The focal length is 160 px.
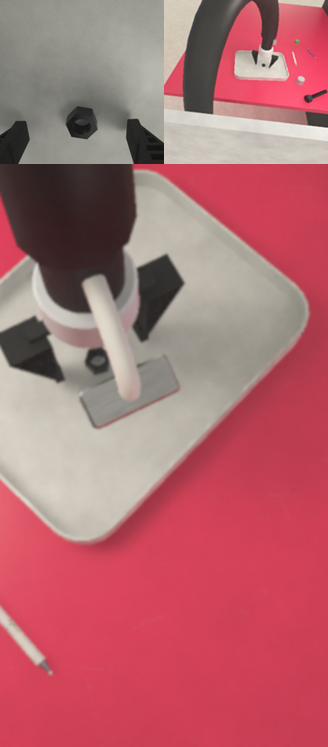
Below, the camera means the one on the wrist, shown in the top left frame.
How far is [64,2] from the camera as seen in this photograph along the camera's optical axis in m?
0.09

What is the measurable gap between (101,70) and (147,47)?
32 mm

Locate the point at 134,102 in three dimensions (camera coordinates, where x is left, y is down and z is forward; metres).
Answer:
(-0.037, 0.015, 0.115)

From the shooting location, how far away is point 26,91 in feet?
0.38

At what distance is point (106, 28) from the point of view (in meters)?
0.10

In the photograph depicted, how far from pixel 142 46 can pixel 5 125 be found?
112mm

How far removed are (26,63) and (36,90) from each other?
0.77 inches

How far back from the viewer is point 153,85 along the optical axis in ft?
0.36

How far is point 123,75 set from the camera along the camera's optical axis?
0.354ft

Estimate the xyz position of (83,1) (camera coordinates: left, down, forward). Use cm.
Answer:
(-0.1, -4.5, 9.3)

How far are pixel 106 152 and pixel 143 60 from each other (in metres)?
0.08

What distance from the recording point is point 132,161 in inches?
5.31

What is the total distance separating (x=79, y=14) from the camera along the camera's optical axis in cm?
9.5

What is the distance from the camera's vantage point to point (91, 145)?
0.13 meters

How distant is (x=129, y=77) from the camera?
0.11 m

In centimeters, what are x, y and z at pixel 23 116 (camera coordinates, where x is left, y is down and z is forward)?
(4.2, 2.5, 12.2)
